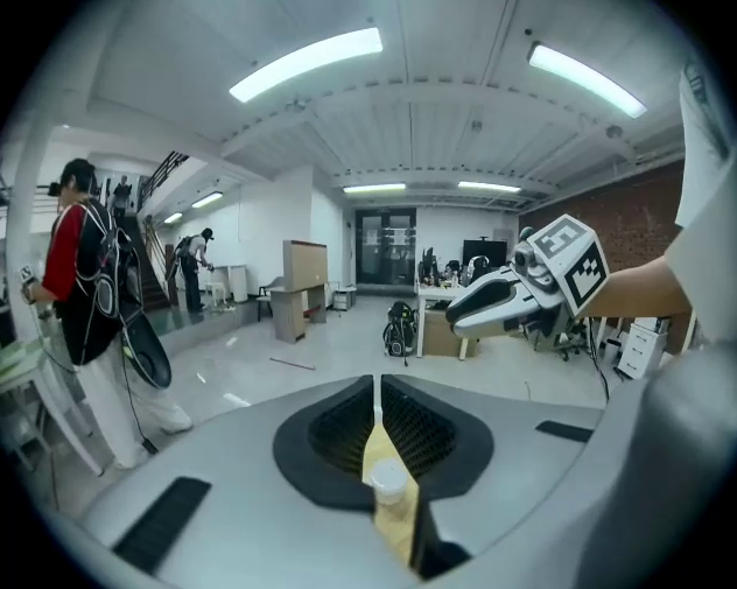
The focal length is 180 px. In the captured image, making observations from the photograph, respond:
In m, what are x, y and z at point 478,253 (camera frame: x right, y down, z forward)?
(2.996, -1.107, 4.245)

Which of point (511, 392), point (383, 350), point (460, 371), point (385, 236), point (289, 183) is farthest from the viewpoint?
point (385, 236)

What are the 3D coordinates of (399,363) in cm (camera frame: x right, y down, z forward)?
(34.0, 76.2, 185.0)

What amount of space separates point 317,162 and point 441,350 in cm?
361.8

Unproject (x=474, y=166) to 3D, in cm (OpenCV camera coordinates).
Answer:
(195.3, -237.6, 251.3)

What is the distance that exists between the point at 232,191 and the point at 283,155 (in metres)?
1.890

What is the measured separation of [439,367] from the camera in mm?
1691

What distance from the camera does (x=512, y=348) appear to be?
6.289 feet

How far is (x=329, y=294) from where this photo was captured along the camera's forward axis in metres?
3.631

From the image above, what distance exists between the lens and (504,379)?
4.487 feet

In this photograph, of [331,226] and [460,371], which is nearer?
[460,371]

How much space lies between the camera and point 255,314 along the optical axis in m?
3.007

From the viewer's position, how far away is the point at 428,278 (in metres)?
2.371

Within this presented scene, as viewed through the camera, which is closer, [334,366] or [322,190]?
[334,366]

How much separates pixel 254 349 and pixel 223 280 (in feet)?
7.519

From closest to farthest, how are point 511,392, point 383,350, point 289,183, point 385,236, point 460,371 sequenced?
point 511,392 < point 460,371 < point 383,350 < point 289,183 < point 385,236

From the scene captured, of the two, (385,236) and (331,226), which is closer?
(331,226)

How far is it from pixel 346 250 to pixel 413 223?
2.011 meters

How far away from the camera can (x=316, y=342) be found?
7.611 feet

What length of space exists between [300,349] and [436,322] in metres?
1.685

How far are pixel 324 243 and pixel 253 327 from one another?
2.075m

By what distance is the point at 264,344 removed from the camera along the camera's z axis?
2.140 metres

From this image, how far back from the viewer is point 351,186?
129.42 inches
